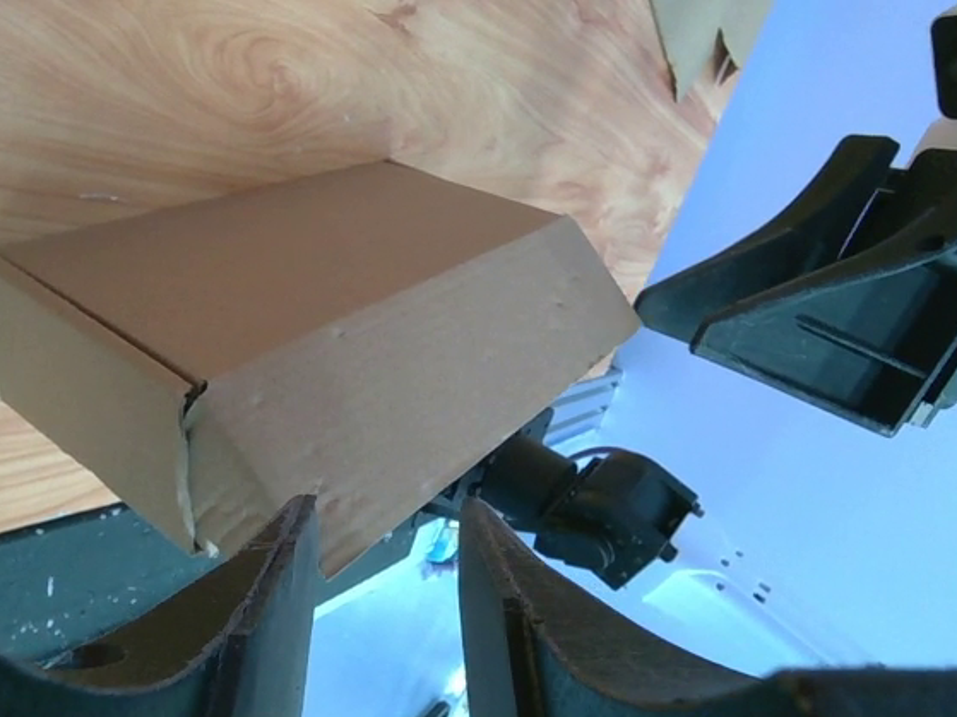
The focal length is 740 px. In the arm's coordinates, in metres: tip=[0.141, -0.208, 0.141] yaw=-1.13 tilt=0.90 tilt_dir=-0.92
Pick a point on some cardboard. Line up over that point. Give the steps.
Cardboard: pixel (271, 343)
Spot straight below the gripper: (274, 435)
Offset right in the picture ≈ 0.015 m
Offset up in the picture ≈ 0.010 m
Picture right, in the arm's axes = (cos(yaw), sin(yaw)) = (cos(-1.13), sin(-1.13)) = (0.427, -0.904)
Picture up, in the arm's axes = (-sin(yaw), cos(yaw)) = (0.904, 0.427)
Move = offset right · picture right + offset up · picture up = 0.015 · (0.427, -0.904) + 0.010 · (0.904, 0.427) = (0.015, -0.009) m
New position = tip + move = (0.141, -0.208) + (0.015, -0.009) = (0.156, -0.217) m
Distance to move = √(0.015² + (-0.009)²) = 0.017 m
Lined up before the move (within 0.02 m)? 0.017 < 0.02, so yes
